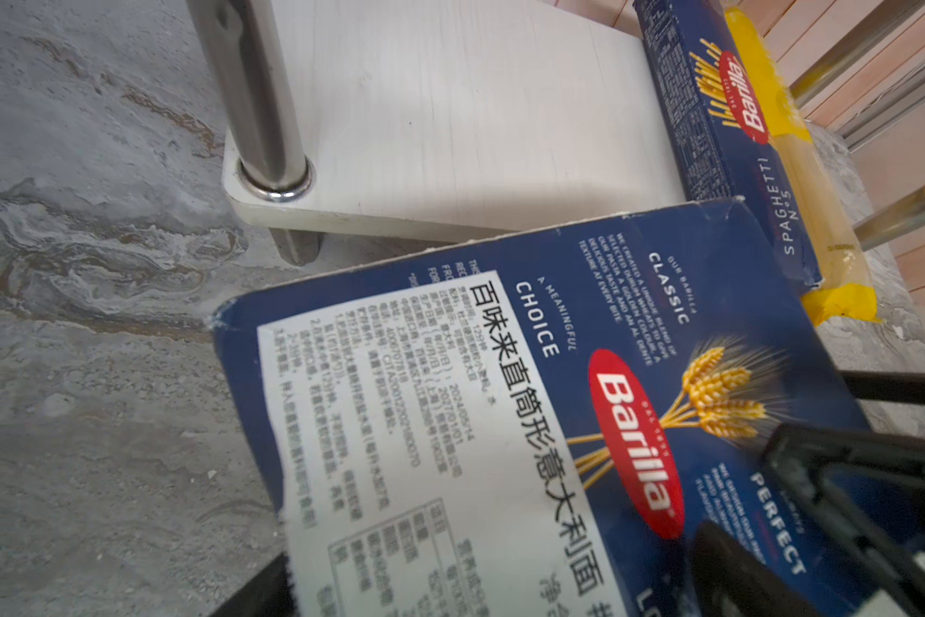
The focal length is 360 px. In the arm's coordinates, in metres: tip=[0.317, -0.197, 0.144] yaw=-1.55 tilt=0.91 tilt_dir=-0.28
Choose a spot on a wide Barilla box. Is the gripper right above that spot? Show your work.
Wide Barilla box: pixel (508, 406)
Going straight down, the gripper lands at: (507, 548)
Gap right in the image ~ -0.003 m
Gap up in the image ~ 0.032 m
Image right, in the arm's axes = (cos(yaw), sin(yaw)) = (cos(-1.55), sin(-1.55)) = (0.021, -1.000)
Image up, in the arm's axes = (-sin(yaw), cos(yaw)) = (1.000, 0.021)
Move = gap right * image right + gap up * image up = -0.003 * (0.021, -1.000) + 0.032 * (1.000, 0.021) = (0.032, 0.004) m
New position = tip + move = (0.317, -0.197) + (0.032, 0.004) = (0.349, -0.193) m
Length of the move = sqrt(0.032**2 + 0.004**2) = 0.032 m
Lined up (within 0.02 m)? 0.032 >= 0.02, so no
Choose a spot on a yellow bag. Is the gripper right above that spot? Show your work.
Yellow bag: pixel (845, 297)
Going straight down, the gripper lands at: (507, 548)
Gap right in the image ~ 0.284 m
Gap up in the image ~ 0.139 m
Image right, in the arm's axes = (cos(yaw), sin(yaw)) = (cos(-1.55), sin(-1.55)) = (0.021, -1.000)
Image up, in the arm's axes = (-sin(yaw), cos(yaw)) = (1.000, 0.021)
Move = gap right * image right + gap up * image up = 0.284 * (0.021, -1.000) + 0.139 * (1.000, 0.021) = (0.145, -0.281) m
New position = tip + move = (0.317, -0.197) + (0.145, -0.281) = (0.462, -0.478) m
Length of the move = sqrt(0.145**2 + (-0.281)**2) = 0.316 m
Lined up (within 0.02 m)? 0.316 >= 0.02, so no
